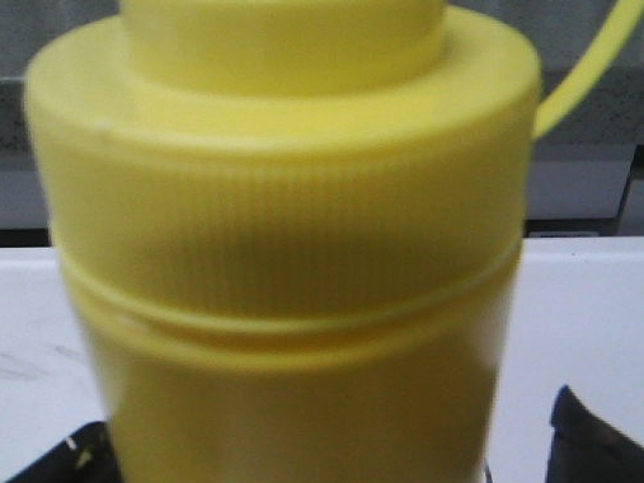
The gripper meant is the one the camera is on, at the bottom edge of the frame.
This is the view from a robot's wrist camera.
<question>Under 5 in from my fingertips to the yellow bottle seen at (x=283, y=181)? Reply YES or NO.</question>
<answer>YES.</answer>
